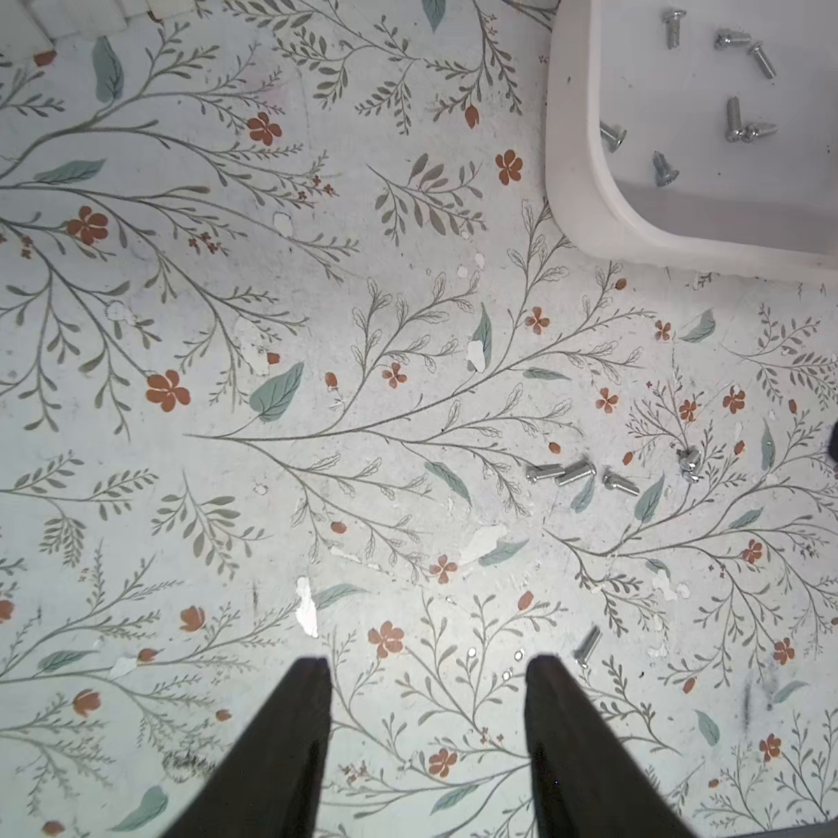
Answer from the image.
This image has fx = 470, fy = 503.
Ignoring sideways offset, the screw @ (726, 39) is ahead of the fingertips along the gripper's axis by 274 millimeters.
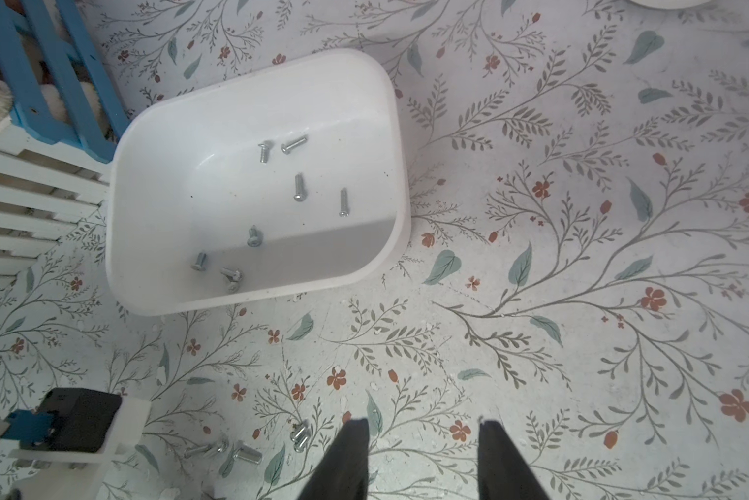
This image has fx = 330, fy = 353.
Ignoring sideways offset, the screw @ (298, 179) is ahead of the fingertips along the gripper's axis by 237 millimeters.
